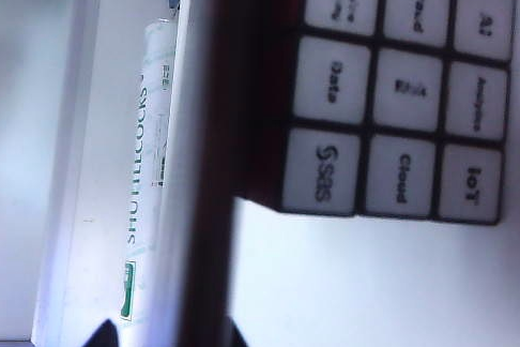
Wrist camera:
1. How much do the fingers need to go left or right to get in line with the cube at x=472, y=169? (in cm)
right by 6.7cm
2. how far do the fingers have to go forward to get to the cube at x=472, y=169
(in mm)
about 31mm
